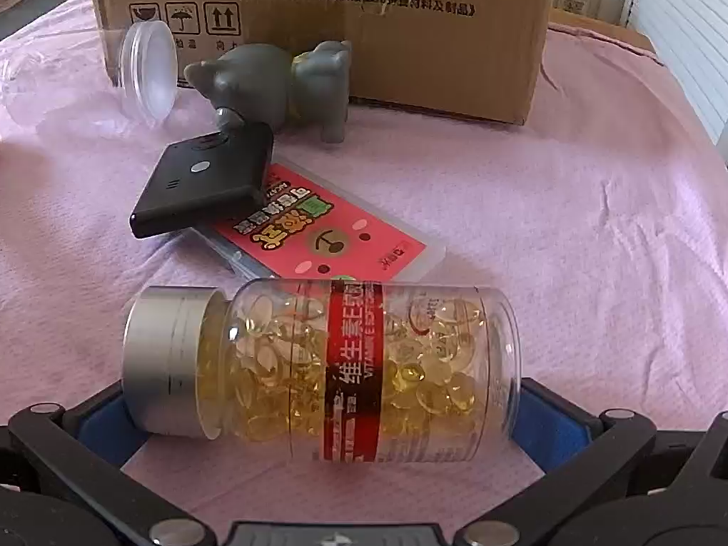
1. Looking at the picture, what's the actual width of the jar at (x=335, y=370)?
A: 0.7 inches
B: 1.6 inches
B: 1.6 inches
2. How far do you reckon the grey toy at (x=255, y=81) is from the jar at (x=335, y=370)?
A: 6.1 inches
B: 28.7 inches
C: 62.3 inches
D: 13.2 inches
A: 6.1 inches
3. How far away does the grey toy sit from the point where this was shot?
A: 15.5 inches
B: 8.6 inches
B: 8.6 inches
